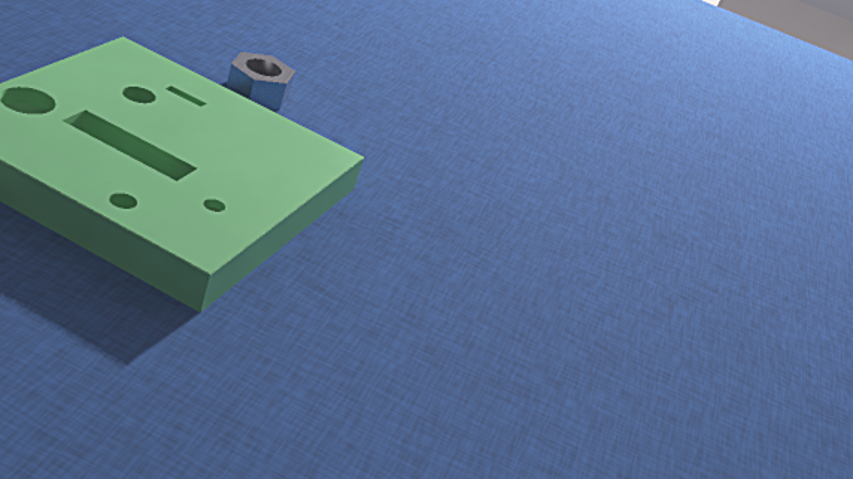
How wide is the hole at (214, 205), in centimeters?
~1.0 centimetres
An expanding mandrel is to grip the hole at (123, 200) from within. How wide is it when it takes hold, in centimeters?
~1.2 centimetres
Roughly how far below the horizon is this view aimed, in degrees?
~30 degrees
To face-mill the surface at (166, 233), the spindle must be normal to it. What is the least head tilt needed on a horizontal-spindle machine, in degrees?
~90 degrees
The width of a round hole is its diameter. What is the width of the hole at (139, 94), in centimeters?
~1.6 centimetres
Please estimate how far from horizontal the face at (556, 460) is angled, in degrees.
~0 degrees
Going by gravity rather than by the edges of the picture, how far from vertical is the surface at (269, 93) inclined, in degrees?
~0 degrees
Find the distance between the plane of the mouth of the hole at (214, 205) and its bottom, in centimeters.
~0.4 centimetres
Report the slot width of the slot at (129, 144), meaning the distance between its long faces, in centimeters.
~1.7 centimetres
